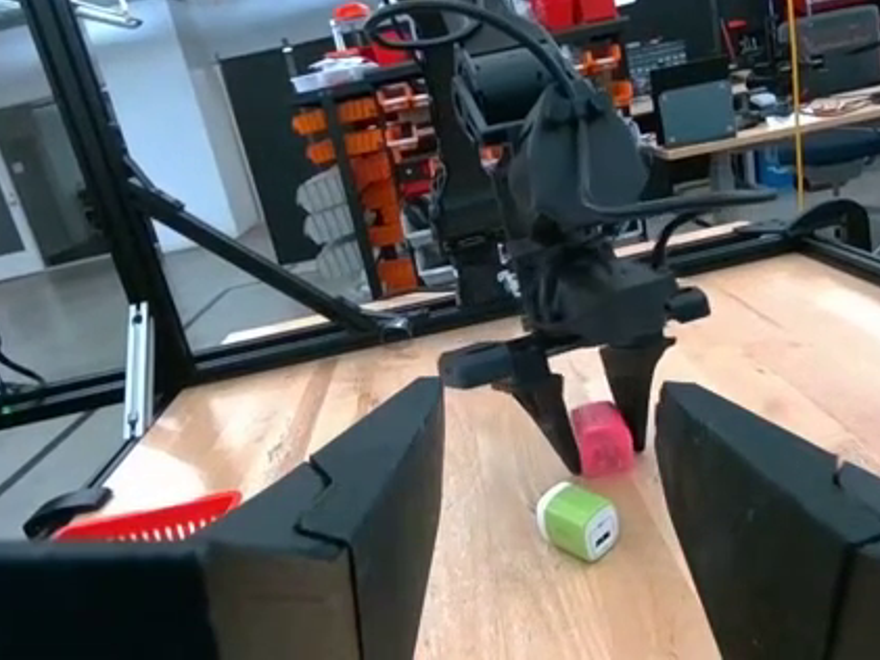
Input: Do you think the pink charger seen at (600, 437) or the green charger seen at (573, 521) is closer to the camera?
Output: green charger
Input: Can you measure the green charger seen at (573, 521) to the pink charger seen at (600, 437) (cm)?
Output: 8.1
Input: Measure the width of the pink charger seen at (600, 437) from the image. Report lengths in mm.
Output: 35
